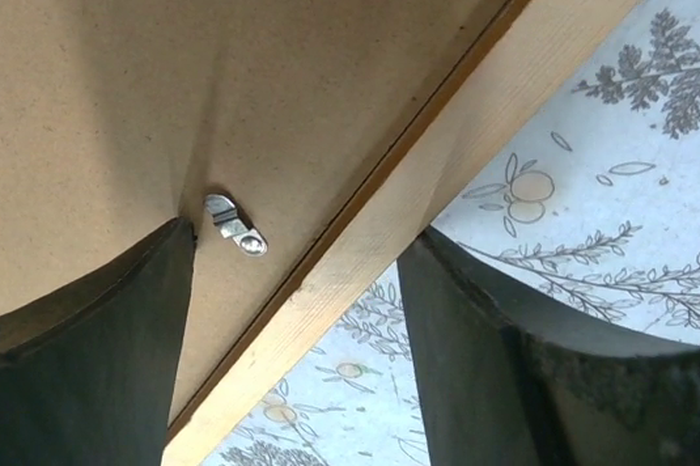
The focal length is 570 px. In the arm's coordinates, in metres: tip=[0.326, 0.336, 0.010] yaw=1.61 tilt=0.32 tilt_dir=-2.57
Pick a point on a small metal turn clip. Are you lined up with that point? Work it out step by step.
Small metal turn clip: pixel (234, 223)
Where the gripper would land: (294, 227)
Offset right in the picture: about -0.014 m
Offset up in the picture: about 0.004 m
Picture right, in the arm's axes = (cos(yaw), sin(yaw)) = (cos(1.61), sin(1.61)) = (-0.039, 0.999)
Picture up, in the arm's axes = (-sin(yaw), cos(yaw)) = (-0.999, -0.039)
Move = offset right * picture right + offset up * picture up = -0.014 * (-0.039, 0.999) + 0.004 * (-0.999, -0.039) = (-0.003, -0.014) m
Target = tip + move = (0.326, 0.336) + (-0.003, -0.014) = (0.323, 0.322) m
Distance to move = sqrt((-0.003)^2 + (-0.014)^2) = 0.014 m
Lined up (within 0.02 m)? 0.014 < 0.02, so yes
